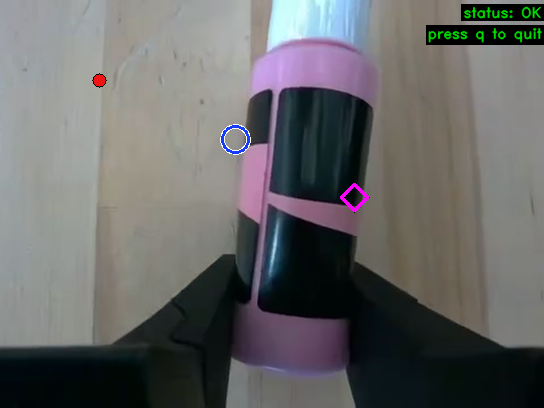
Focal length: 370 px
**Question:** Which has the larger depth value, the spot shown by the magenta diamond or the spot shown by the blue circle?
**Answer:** the spot shown by the blue circle

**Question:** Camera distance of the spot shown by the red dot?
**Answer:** 4.2in

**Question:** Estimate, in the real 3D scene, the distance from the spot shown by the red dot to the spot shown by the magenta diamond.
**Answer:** 3.3in

